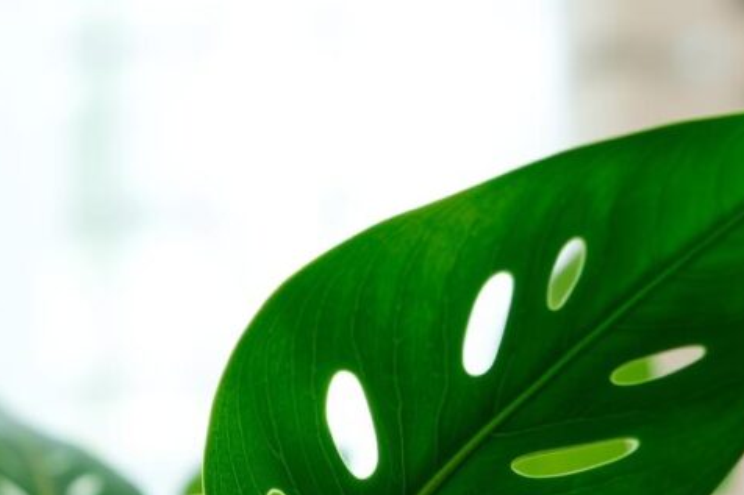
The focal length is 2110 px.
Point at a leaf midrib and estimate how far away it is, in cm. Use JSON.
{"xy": [538, 384], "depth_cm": 26.2}
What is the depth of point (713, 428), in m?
0.258
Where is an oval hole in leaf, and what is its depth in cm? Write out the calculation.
Position in the image: (574, 458)
Edges: (510, 467), (636, 447)
Apparent span = √((636 − 510)² + (467 − 447)²) = 128 px
Physical span ≈ 1.7 cm
Depth = focal length × physical span ÷ apparent span = 2110 × 1.7 ÷ 128 = 28.0 cm
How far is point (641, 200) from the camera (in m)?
0.251
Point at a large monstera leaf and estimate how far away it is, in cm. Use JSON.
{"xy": [525, 381], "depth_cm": 26.3}
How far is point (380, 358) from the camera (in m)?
0.266
